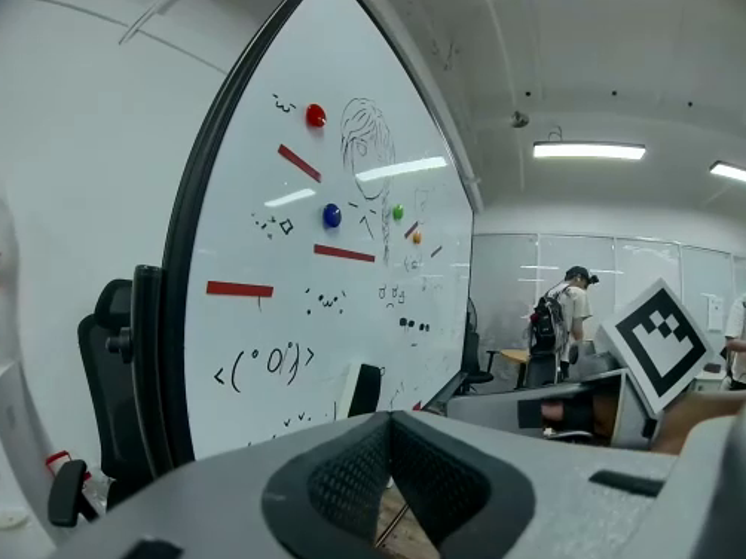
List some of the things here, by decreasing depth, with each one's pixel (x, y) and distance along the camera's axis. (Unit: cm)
ceiling light: [379, 173], 35.4 cm
blue round magnet: [332, 216], 26.0 cm
red round magnet: [315, 116], 21.5 cm
red magnetic strip: [213, 287], 16.0 cm

